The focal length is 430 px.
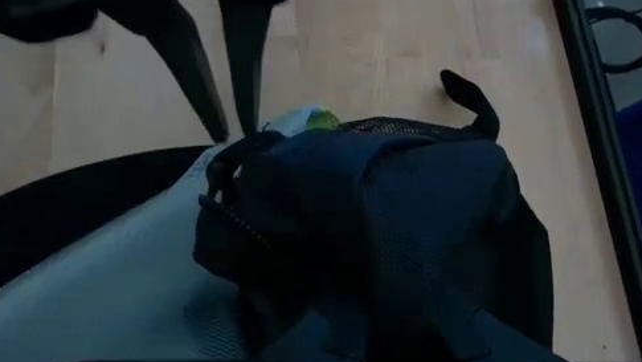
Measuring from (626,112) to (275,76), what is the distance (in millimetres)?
1354

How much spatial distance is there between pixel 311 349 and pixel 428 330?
0.066 ft

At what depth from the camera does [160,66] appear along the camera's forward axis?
40.0 centimetres

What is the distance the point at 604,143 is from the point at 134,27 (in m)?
0.442

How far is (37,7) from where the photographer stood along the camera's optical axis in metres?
0.192

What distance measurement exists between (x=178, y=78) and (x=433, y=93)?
0.302 meters

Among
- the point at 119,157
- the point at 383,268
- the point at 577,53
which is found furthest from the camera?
the point at 577,53

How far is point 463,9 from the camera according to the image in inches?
18.42

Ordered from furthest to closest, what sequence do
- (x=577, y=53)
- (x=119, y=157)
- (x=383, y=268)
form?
(x=577, y=53), (x=119, y=157), (x=383, y=268)

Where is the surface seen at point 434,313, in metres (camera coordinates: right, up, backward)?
(0.019, -0.022, -0.070)

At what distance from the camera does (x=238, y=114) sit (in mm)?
195

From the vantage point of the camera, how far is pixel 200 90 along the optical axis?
0.194 metres

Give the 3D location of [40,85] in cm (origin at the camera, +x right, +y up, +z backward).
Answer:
(-24.0, 8.1, -38.0)

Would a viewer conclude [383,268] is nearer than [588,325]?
Yes

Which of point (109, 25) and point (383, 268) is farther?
point (109, 25)

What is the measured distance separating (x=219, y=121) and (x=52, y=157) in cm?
24.0

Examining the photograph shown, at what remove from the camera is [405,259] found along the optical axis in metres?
0.093

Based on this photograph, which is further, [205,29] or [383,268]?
[205,29]

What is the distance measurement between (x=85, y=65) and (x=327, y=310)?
0.399 m

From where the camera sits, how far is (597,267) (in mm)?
405

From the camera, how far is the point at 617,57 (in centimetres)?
167.9

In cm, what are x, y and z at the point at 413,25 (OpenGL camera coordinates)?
(9.8, 16.2, -45.2)

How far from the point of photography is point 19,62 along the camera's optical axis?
0.382 m
